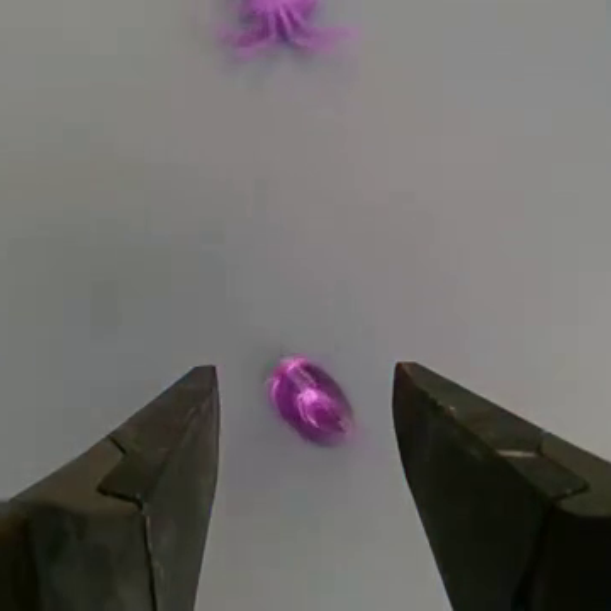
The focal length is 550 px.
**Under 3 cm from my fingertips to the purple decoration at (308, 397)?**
Yes

